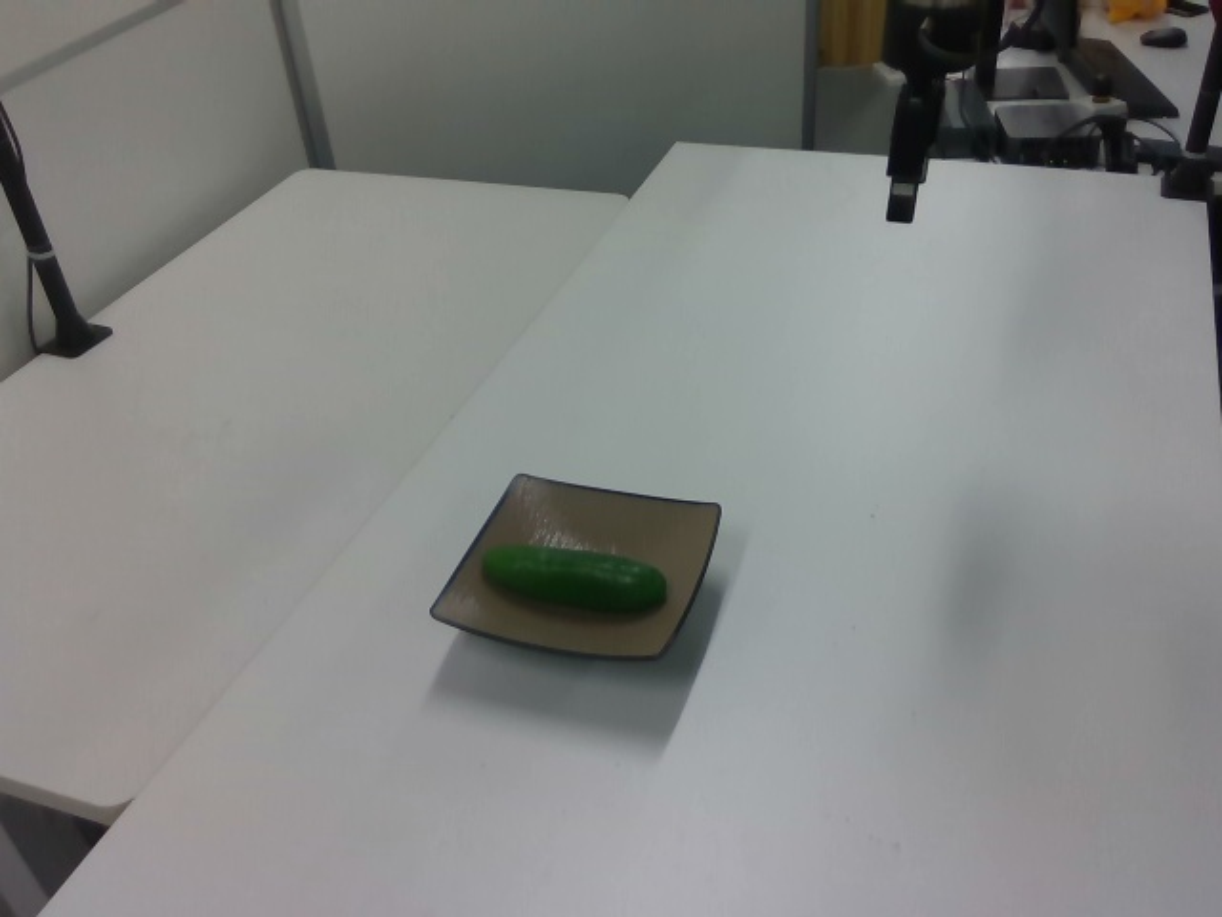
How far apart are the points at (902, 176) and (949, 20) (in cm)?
11.8
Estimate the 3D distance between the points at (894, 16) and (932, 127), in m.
0.09
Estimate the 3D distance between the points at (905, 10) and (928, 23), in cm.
2.3
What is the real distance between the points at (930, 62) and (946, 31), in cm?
2.4
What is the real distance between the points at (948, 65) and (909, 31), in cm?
4.0
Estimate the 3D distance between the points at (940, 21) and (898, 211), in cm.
14.6
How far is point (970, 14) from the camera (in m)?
0.88
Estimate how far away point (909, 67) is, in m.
0.90
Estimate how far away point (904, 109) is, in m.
0.89
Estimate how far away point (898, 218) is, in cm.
95.4
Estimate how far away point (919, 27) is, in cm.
88.2
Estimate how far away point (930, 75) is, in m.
0.90
